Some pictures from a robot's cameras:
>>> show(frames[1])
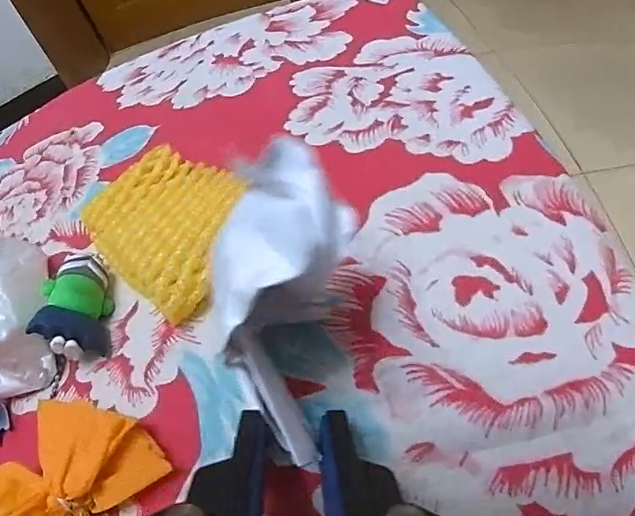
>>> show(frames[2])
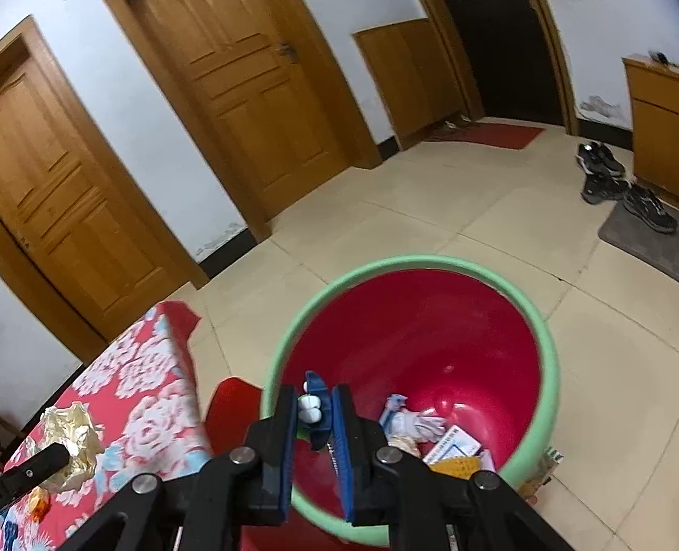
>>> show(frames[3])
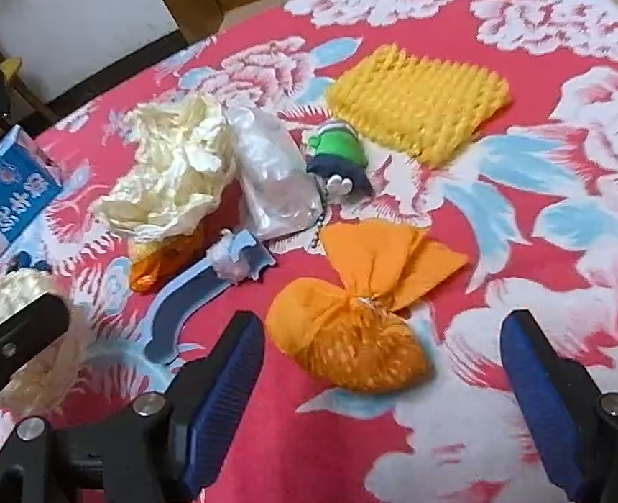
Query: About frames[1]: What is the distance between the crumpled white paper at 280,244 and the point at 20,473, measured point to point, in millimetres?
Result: It comes to 112 mm.
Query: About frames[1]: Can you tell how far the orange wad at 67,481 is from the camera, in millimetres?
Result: Maybe 120 mm.
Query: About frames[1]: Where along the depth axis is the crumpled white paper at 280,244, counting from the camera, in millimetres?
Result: Close to 110 mm.
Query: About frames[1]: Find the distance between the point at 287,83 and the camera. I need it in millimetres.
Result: 244 mm from the camera.
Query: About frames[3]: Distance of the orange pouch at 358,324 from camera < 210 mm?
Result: yes
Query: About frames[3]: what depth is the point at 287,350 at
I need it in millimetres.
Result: Estimated at 144 mm.
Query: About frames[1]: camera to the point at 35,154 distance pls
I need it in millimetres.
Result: About 283 mm from the camera.
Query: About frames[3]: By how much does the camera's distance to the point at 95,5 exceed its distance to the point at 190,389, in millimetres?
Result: by 1436 mm
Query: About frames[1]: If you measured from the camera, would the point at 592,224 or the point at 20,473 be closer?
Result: The point at 20,473 is closer.
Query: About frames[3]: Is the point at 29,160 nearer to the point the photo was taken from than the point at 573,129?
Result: no
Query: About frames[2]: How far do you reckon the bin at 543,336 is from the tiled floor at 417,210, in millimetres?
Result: 1327 mm
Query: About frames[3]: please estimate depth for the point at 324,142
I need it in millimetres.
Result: Estimated at 196 mm.
